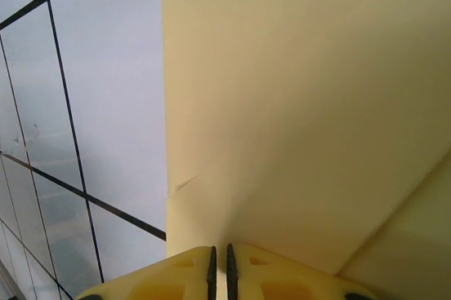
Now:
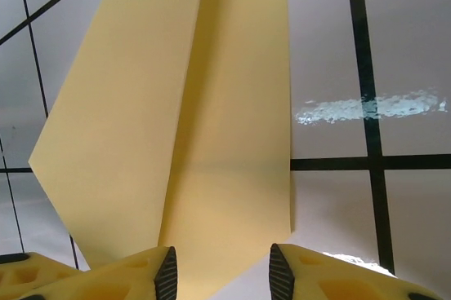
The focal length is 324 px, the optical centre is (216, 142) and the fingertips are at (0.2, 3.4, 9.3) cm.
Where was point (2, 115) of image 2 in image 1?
[22, 107]
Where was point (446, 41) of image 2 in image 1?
out of view
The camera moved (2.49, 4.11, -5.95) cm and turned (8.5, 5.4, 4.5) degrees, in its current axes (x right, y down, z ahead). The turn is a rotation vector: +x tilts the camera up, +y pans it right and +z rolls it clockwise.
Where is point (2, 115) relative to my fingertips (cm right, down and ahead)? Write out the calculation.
Same point in image 1: (22, 107)
Lens distortion: small
Corrected for the turn = (22, 107) rotated by (-8.5, -5.4, -4.5) degrees = (-22, 172)
Parallax in y = 172 - 115 = 57 px
Pixels from centre = 172 - 142 = 30 px
Depth = (focal length · move down - pixels from centre · move ahead) / parallax = (324 · 4.11 - 30 · (-5.95)) / 57 = (1331.64 - (-178.5)) / 57 = 1510.14 / 57 = 26.5 cm
Right of the camera ≈ -17.8 cm
Down from the camera ≈ -2.3 cm
Offset = (right, down, depth) - fingertips = (-17.8, -2.3, 26.5) - (0.2, 3.4, 9.3) = (-18.0, -5.7, 17.2) cm
Would the fingertips close on that exact spot? no
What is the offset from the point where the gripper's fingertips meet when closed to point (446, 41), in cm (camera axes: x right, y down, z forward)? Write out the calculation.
Same point in image 1: out of view, so can't triangulate
Depth ≈ 7.8 cm
Right of the camera = (x - centre x) · depth / focal length = (446 - 216) · 7.8 / 324 = 5.5 cm
Down from the camera = (y - centre y) · depth / focal length = (41 - 142) · 7.8 / 324 = -2.4 cm
Offset = (right, down, depth) - fingertips = (5.5, -2.4, 7.8) - (0.2, 3.4, 9.3) = (5.3, -5.8, -1.5) cm
Would the fingertips close on that exact spot? no
